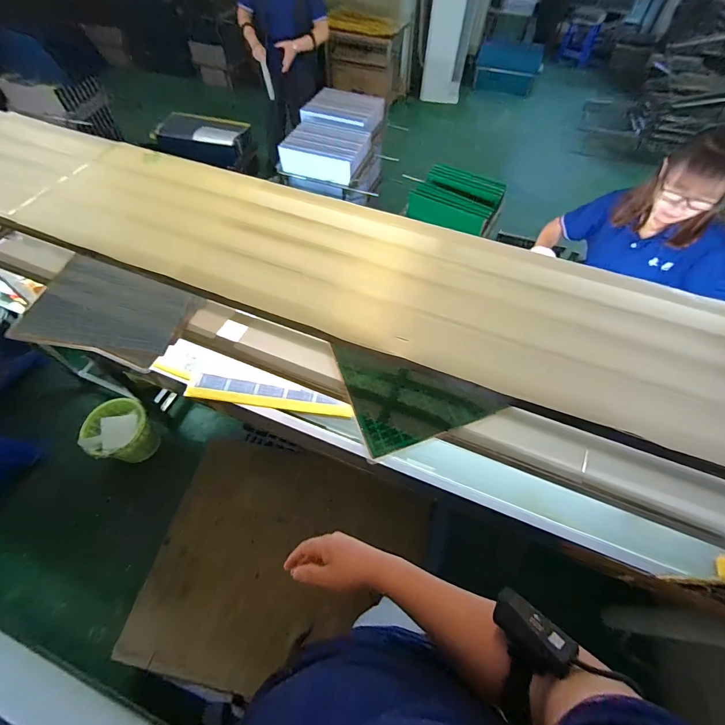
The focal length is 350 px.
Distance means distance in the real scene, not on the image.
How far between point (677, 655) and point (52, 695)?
1.94 m

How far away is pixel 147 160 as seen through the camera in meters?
0.73

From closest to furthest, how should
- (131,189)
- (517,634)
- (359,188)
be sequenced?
(517,634)
(131,189)
(359,188)

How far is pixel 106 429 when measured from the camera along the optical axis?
4.658 ft

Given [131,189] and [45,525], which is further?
[45,525]

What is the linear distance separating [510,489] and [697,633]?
32.10 inches

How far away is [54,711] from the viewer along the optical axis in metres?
0.97

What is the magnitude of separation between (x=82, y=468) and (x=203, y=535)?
0.66 metres

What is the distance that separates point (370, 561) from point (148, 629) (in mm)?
1171

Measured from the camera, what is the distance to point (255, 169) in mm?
2510

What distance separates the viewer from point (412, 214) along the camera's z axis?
1716 mm

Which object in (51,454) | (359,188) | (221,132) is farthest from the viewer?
(221,132)

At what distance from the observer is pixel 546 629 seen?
12.90 inches

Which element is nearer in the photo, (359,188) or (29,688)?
(29,688)

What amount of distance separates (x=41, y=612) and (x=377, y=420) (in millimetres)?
1564

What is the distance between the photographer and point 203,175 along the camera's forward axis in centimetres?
73.6

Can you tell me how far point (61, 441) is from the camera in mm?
1544

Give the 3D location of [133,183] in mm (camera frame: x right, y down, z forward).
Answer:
(-458, -358, 702)

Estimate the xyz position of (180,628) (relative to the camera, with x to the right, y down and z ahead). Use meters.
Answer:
(-0.610, 0.890, 1.176)

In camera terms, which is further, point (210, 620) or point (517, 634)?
point (210, 620)

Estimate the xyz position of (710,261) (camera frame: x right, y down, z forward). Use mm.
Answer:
(1027, -298, 1036)

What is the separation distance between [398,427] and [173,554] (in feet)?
3.77

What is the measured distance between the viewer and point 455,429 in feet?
2.15
